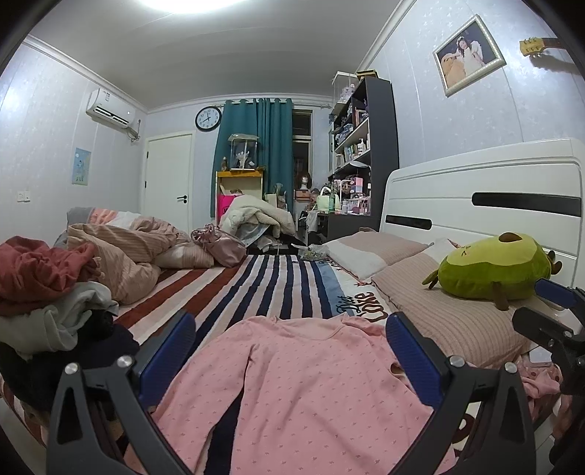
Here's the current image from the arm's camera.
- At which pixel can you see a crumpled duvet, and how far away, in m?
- (119, 249), 0.60 m
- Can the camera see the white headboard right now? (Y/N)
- Y
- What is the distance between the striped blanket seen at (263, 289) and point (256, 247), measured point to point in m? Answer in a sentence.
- I get 1.17 m.
